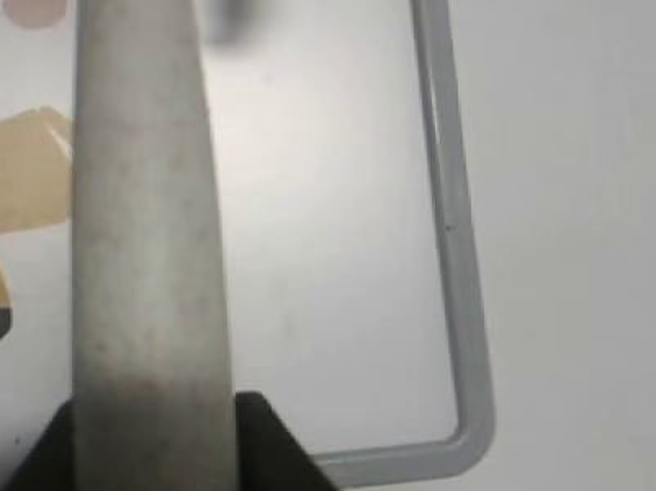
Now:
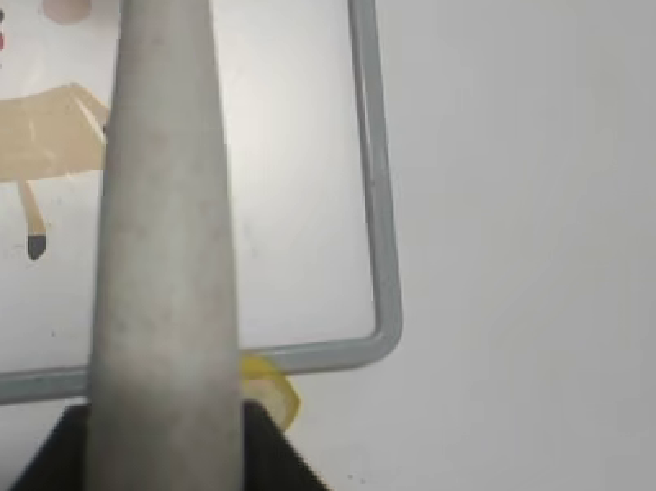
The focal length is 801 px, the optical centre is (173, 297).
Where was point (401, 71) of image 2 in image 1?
[487, 76]
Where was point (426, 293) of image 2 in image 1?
[525, 376]
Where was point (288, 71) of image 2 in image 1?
[332, 81]
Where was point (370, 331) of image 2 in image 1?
[450, 432]
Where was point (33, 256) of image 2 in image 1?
out of view
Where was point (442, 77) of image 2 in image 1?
[543, 84]
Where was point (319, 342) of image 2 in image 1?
[380, 446]
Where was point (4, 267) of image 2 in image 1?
out of view
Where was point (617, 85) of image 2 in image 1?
out of view
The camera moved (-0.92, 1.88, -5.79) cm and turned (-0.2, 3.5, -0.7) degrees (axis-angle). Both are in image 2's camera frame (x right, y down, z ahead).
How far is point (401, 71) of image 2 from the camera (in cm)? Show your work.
Match in image 1: (487, 76)
Lens distortion: small
Corrected for the turn = (487, 76) rotated by (0.2, -3.5, 0.7) degrees = (435, 81)
Parallax in x = 435 - 401 = 34 px
Pixels from centre = 435 - 173 = 262 px
Depth = (focal length × move right - pixels from centre × move ahead) / parallax = (801 × (-0.92) - 262 × (-5.79)) / 34 = (-736.92 - (-1516.98)) / 34 = 780.06 / 34 = 22.9 cm
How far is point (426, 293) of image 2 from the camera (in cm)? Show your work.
Match in image 1: (525, 376)
Lens distortion: small
Corrected for the turn = (525, 376) rotated by (0.2, -3.5, 0.7) degrees = (467, 375)
Parallax in y = 375 - 293 = 82 px
Pixels from centre = 375 - 297 = 78 px
Depth = (focal length × move down - pixels from centre × move ahead) / parallax = (801 × 1.88 - 78 × (-5.79)) / 82 = (1505.88 - (-451.62)) / 82 = 1957.5 / 82 = 23.9 cm
